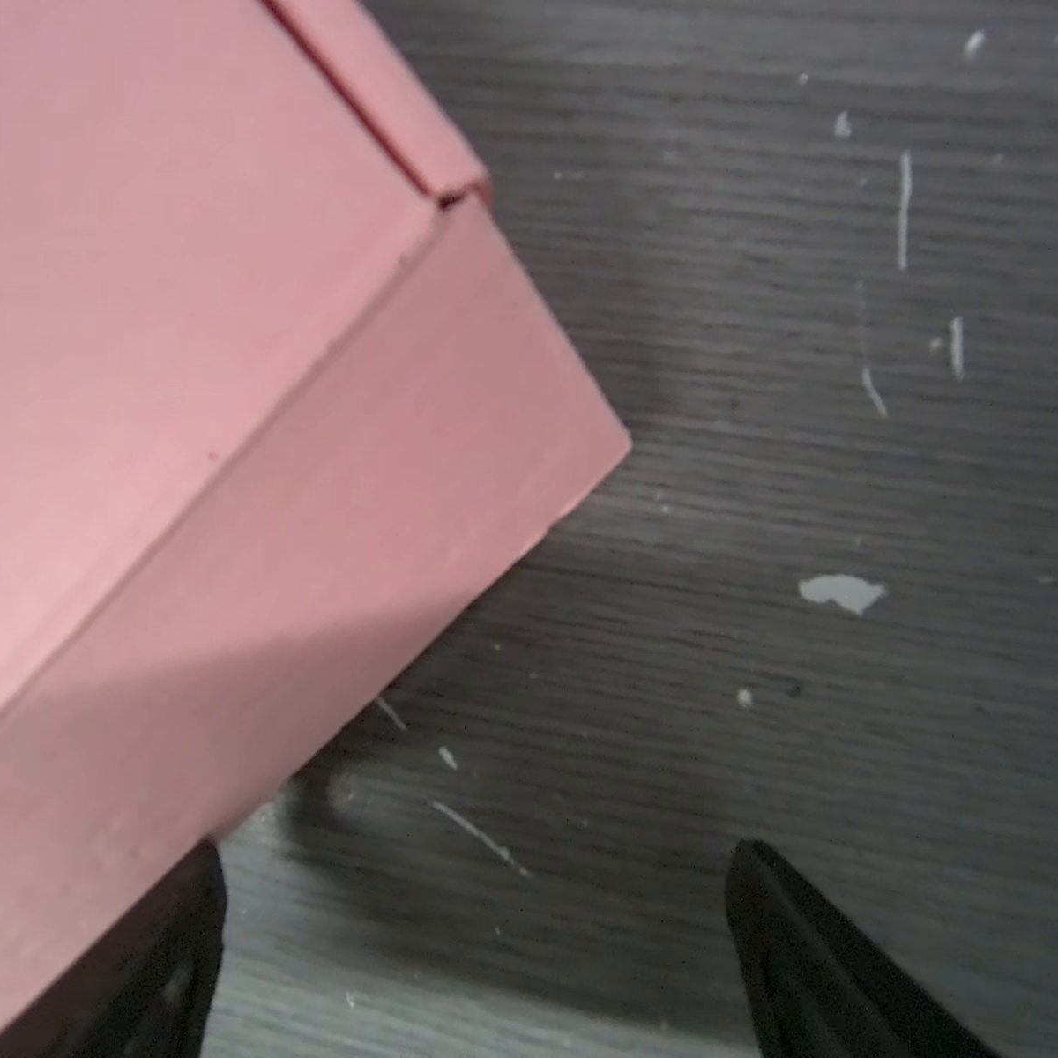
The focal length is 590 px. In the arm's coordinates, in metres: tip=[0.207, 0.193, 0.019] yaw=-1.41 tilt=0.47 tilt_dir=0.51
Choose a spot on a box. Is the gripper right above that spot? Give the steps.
Box: at (40, 367)
Where the gripper would land: (484, 836)
Gap right in the picture ≈ -0.036 m
Gap up in the picture ≈ 0.067 m
Picture right, in the arm's axes = (cos(yaw), sin(yaw)) = (cos(-1.41), sin(-1.41)) = (0.160, -0.987)
Picture up, in the arm's axes = (-sin(yaw), cos(yaw)) = (0.987, 0.160)
Move = gap right * picture right + gap up * picture up = -0.036 * (0.160, -0.987) + 0.067 * (0.987, 0.160) = (0.060, 0.046) m
Target = tip + move = (0.207, 0.193) + (0.060, 0.046) = (0.267, 0.239) m
Length of the move = sqrt(0.060^2 + 0.046^2) = 0.076 m
Lined up (within 0.02 m)? 0.076 >= 0.02, so no
